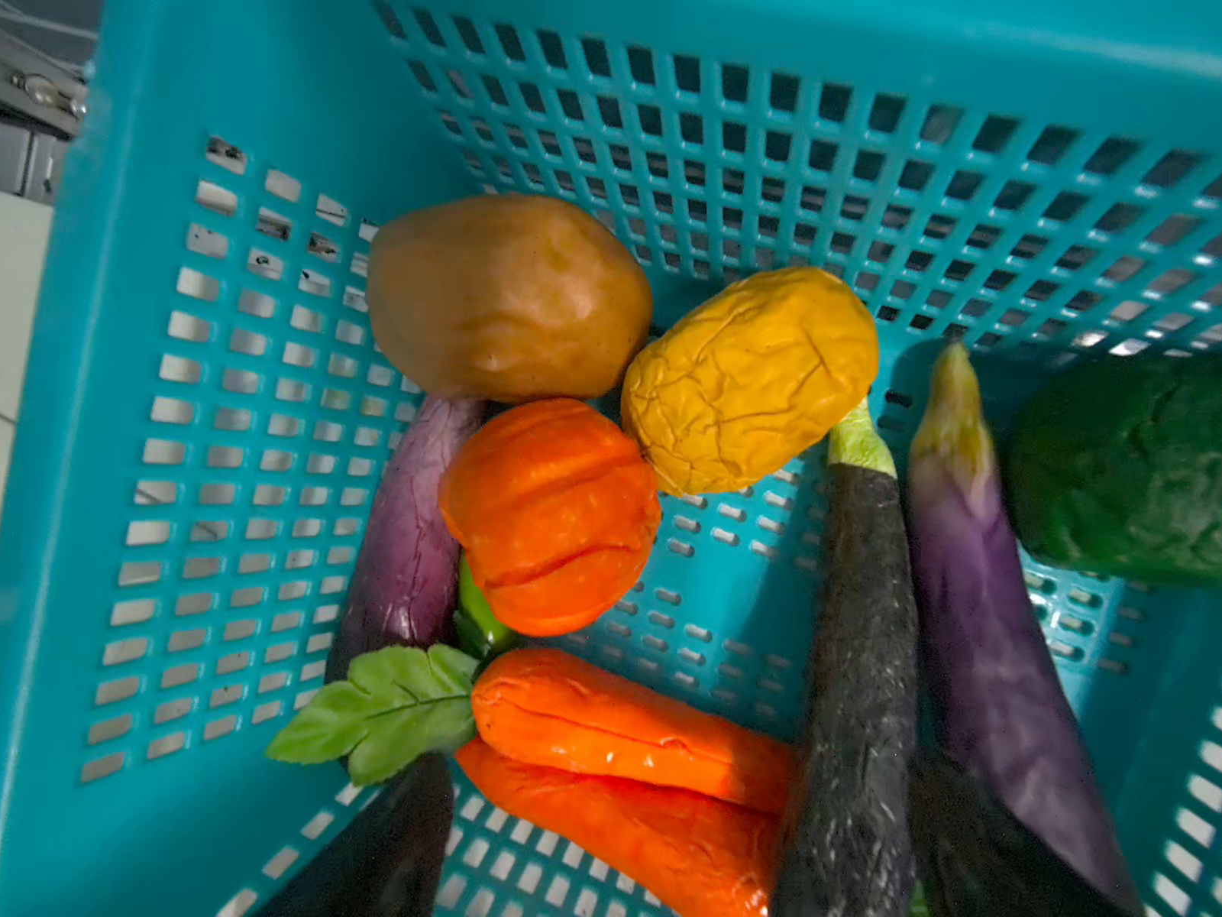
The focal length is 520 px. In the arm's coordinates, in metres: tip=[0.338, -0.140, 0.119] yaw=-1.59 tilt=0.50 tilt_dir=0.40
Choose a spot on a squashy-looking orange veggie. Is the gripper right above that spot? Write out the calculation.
Squashy-looking orange veggie: pixel (559, 714)
Going straight down, the gripper lands at: (725, 618)
Offset right in the image ≈ -0.054 m
Offset up in the image ≈ -0.026 m
Image right, in the arm's axes = (cos(yaw), sin(yaw)) = (cos(-1.59), sin(-1.59)) = (-0.019, -1.000)
Image up, in the arm's axes = (-sin(yaw), cos(yaw)) = (1.000, -0.019)
Move = offset right · image right + offset up · image up = -0.054 · (-0.019, -1.000) + (-0.026) · (1.000, -0.019) = (-0.025, 0.054) m
Goal = tip + move = (0.338, -0.140) + (-0.025, 0.054) = (0.313, -0.086) m
Distance to move = √((-0.025)² + 0.054²) = 0.060 m
Lined up (within 0.02 m)? 0.060 ≥ 0.02, so no
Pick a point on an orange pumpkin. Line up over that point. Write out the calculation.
Orange pumpkin: pixel (548, 488)
Going straight down, the gripper lands at: (725, 618)
Offset right in the image ≈ -0.040 m
Offset up in the image ≈ 0.047 m
Image right, in the arm's axes = (cos(yaw), sin(yaw)) = (cos(-1.59), sin(-1.59)) = (-0.019, -1.000)
Image up, in the arm's axes = (-sin(yaw), cos(yaw)) = (1.000, -0.019)
Move = offset right · image right + offset up · image up = -0.040 · (-0.019, -1.000) + 0.047 · (1.000, -0.019) = (0.048, 0.039) m
Goal = tip + move = (0.338, -0.140) + (0.048, 0.039) = (0.386, -0.101) m
Distance to move = √(0.048² + 0.039²) = 0.062 m
Lined up before the move (within 0.02 m)? 0.062 ≥ 0.02, so no
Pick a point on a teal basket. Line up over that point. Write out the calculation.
Teal basket: pixel (1073, 179)
Going straight down, the gripper lands at: (725, 618)
Offset right in the image ≈ 0.079 m
Offset up in the image ≈ 0.107 m
Image right, in the arm's axes = (cos(yaw), sin(yaw)) = (cos(-1.59), sin(-1.59)) = (-0.019, -1.000)
Image up, in the arm's axes = (-sin(yaw), cos(yaw)) = (1.000, -0.019)
Move = offset right · image right + offset up · image up = 0.079 · (-0.019, -1.000) + 0.107 · (1.000, -0.019) = (0.105, -0.081) m
Goal = tip + move = (0.338, -0.140) + (0.105, -0.081) = (0.443, -0.221) m
Distance to move = √(0.105² + (-0.081)²) = 0.133 m
Lined up before the move (within 0.02 m)? 0.133 ≥ 0.02, so no
